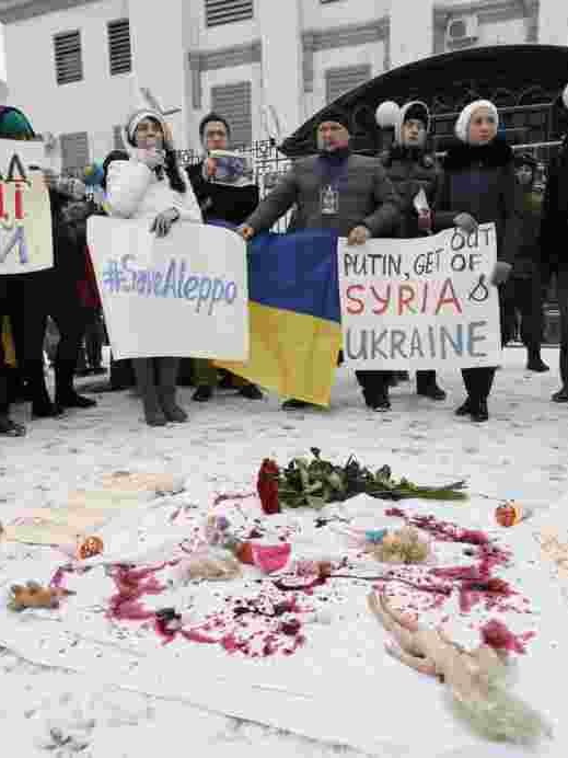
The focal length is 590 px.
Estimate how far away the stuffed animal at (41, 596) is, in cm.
155.1
